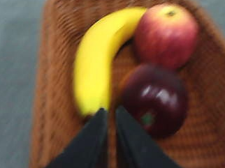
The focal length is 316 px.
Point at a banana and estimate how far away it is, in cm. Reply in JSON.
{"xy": [96, 57], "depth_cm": 31.6}
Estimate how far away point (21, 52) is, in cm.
39.5
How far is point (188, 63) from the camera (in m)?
0.371
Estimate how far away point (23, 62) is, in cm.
37.8
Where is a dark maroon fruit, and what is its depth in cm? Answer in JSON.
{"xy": [154, 98], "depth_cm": 25.9}
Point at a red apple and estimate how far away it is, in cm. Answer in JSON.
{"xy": [165, 35], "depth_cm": 32.9}
